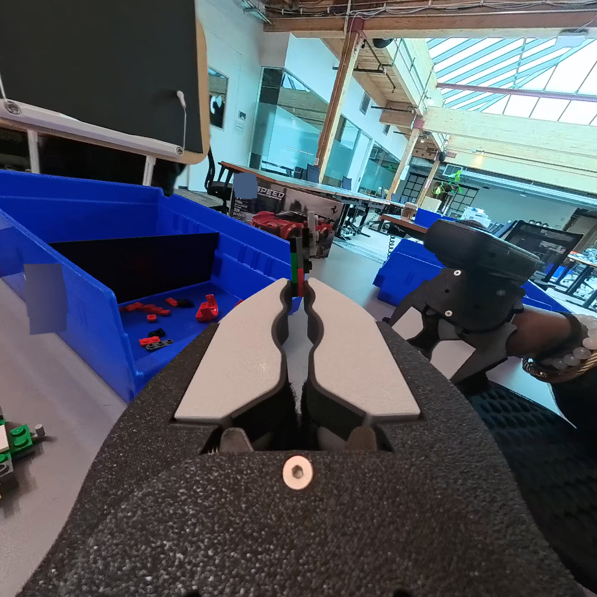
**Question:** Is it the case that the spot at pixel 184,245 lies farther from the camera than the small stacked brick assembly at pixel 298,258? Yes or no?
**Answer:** Yes

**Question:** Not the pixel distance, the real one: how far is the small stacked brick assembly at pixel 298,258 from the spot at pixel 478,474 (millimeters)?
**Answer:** 101 millimetres

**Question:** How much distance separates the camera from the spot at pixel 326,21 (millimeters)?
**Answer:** 3924 millimetres

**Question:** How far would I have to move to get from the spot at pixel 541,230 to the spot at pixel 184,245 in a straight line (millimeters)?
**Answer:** 2760 millimetres

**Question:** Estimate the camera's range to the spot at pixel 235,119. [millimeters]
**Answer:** 4851 millimetres

